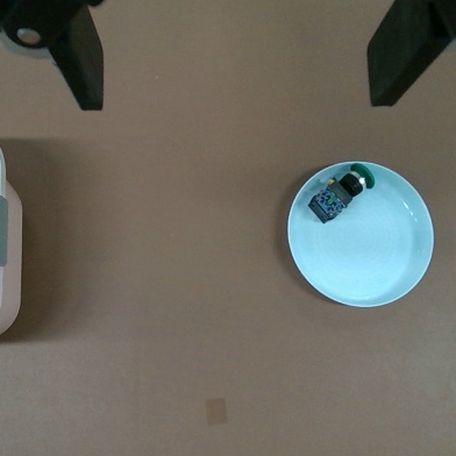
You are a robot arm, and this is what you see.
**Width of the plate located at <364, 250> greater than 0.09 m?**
yep

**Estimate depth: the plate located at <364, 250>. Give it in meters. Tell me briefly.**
The camera is separated from the plate located at <364, 250> by 0.571 m.

